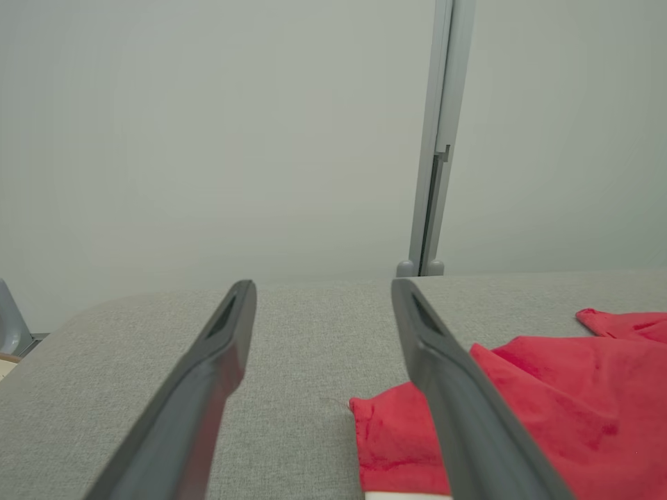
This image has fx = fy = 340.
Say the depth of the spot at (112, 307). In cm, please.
I'd estimate 43.8 cm.
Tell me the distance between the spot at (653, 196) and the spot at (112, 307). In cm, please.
112.3 cm
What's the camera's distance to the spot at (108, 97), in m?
0.634 m from the camera.
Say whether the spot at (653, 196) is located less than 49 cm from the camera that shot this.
nope
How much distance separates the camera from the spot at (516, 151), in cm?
The depth is 72.5 cm.
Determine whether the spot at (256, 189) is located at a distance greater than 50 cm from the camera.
yep
